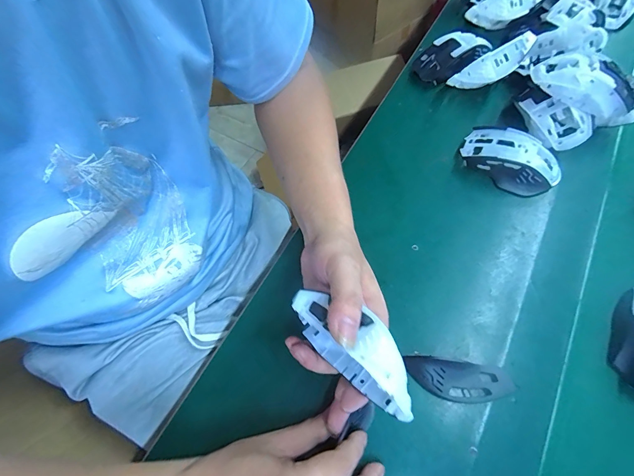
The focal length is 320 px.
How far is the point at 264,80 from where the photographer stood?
1.063ft

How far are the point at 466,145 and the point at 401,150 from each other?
81 mm

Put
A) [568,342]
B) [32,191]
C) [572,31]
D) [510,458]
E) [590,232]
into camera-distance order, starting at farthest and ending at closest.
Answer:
[572,31]
[590,232]
[568,342]
[510,458]
[32,191]

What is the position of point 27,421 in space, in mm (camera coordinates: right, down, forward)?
(-344, 218, 390)

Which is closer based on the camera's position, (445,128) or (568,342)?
(568,342)

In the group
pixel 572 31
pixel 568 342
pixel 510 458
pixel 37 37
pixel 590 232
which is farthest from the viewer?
pixel 572 31

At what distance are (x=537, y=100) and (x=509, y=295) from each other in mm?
245

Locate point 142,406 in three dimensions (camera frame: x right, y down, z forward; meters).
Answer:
(-0.193, 0.186, 0.361)

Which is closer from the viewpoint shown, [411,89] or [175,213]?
[175,213]

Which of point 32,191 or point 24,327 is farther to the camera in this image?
point 24,327

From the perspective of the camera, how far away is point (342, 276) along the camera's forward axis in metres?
0.231

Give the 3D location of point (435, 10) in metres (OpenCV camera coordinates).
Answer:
(0.488, -0.938, 1.321)

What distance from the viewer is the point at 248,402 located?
302 millimetres

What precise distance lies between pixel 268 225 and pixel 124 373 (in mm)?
246

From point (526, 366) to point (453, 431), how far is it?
3.73 inches

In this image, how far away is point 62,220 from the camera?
23.4cm

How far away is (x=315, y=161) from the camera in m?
0.333

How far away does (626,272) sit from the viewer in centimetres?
34.6

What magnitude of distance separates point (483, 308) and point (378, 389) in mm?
158

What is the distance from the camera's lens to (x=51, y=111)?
0.201 meters

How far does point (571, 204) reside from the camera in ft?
1.238

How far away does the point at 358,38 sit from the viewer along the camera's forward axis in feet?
4.052

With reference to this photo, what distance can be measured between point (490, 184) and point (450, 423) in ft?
0.885
